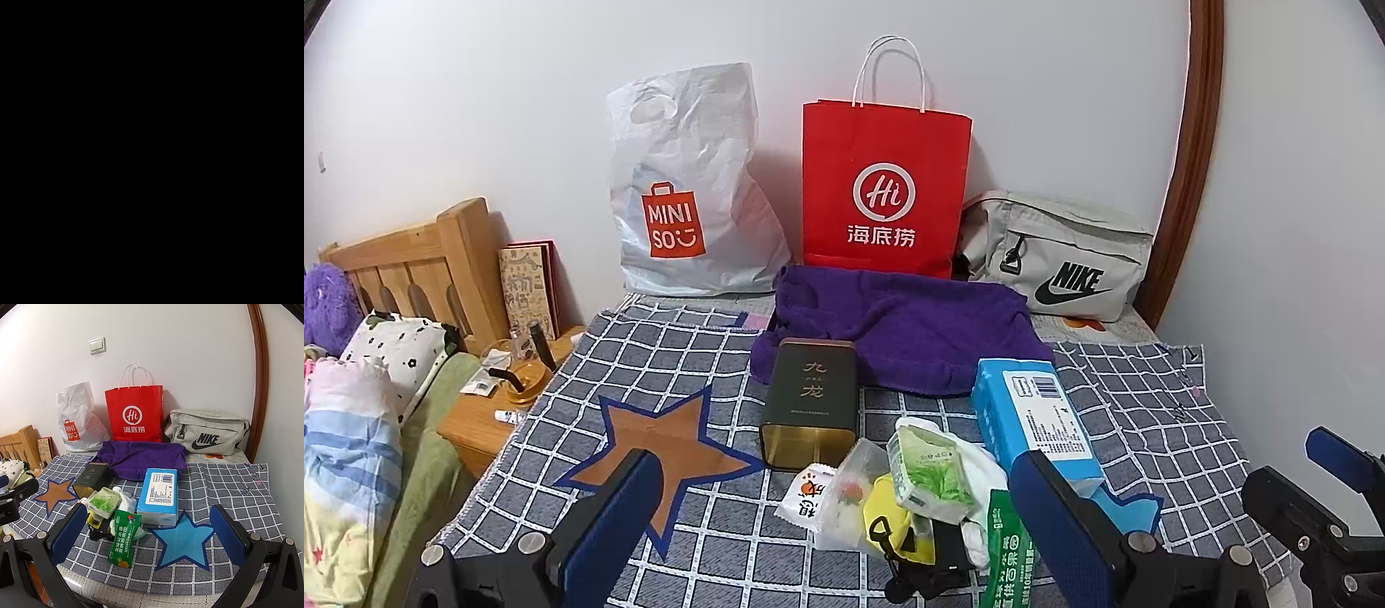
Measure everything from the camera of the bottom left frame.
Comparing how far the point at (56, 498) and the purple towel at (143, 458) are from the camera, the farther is the purple towel at (143, 458).
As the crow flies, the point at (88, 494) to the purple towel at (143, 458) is 268 millimeters.
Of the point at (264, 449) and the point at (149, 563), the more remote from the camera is the point at (264, 449).
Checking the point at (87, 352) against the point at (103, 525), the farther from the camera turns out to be the point at (87, 352).
